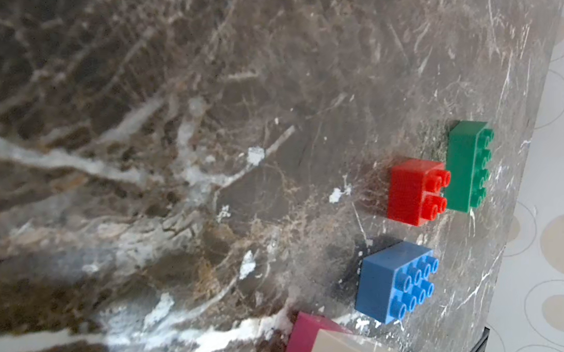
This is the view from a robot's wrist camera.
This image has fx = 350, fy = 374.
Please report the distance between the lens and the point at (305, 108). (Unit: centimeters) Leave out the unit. 14.5
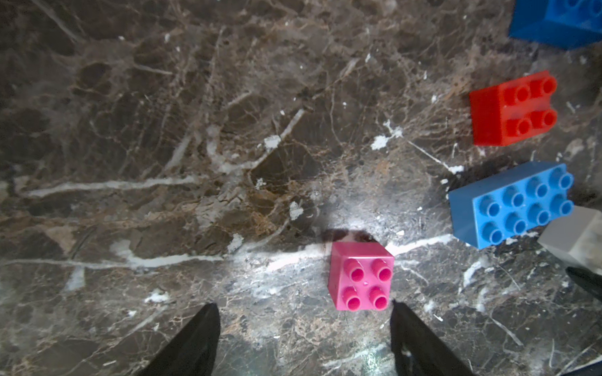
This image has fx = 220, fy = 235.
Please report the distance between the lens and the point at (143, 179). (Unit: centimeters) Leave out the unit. 11.9
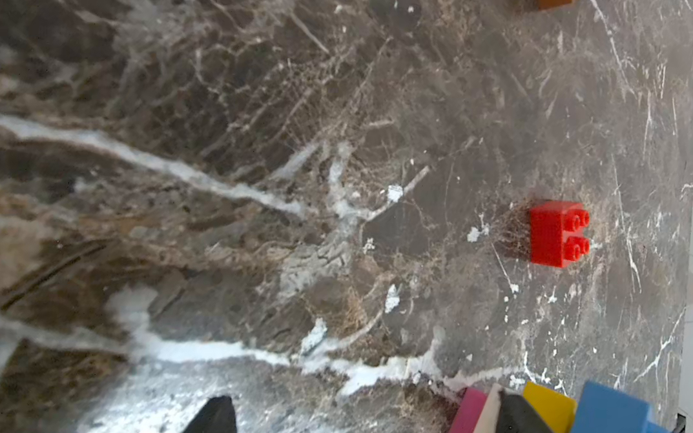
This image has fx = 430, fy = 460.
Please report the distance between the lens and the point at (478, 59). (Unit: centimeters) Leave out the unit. 20.5
